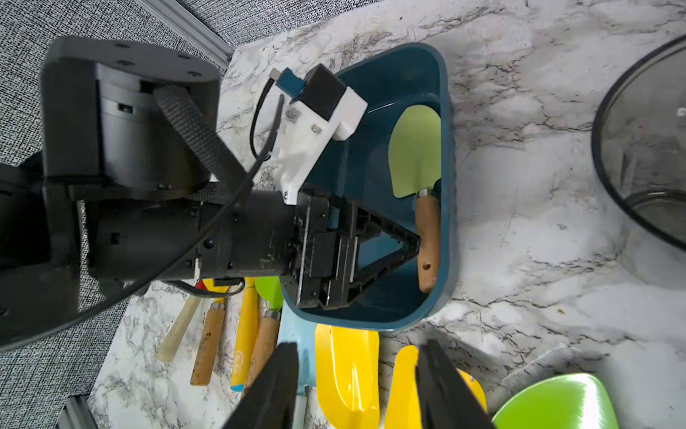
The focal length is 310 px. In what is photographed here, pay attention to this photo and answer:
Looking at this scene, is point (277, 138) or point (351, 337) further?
point (351, 337)

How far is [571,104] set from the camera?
0.249 metres

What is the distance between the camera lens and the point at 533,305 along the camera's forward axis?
0.232 meters

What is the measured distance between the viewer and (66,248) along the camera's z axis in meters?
0.139

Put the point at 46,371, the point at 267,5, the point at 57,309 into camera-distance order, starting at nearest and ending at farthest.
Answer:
the point at 57,309, the point at 267,5, the point at 46,371

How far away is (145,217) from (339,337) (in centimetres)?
20.7

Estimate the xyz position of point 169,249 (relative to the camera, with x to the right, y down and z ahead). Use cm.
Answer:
(-8.8, 1.6, 16.3)

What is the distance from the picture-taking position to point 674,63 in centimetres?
11.1

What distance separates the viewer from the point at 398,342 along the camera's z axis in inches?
11.33

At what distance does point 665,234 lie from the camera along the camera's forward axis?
102mm

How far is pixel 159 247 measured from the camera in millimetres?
161

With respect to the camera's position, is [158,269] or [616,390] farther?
[616,390]

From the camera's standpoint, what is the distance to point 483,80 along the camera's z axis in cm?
30.3

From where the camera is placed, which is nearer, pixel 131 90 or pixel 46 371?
pixel 131 90

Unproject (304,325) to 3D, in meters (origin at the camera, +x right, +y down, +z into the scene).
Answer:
(-0.040, 0.108, 0.341)

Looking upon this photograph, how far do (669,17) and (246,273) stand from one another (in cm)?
36.9

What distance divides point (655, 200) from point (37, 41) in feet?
2.833

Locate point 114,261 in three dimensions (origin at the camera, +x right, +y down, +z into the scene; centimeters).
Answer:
(-11.2, 2.1, 15.8)

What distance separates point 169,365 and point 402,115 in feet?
1.530

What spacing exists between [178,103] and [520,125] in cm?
27.2

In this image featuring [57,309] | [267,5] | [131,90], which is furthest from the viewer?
[267,5]

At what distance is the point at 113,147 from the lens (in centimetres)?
13.0

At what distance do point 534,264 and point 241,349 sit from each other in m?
0.309
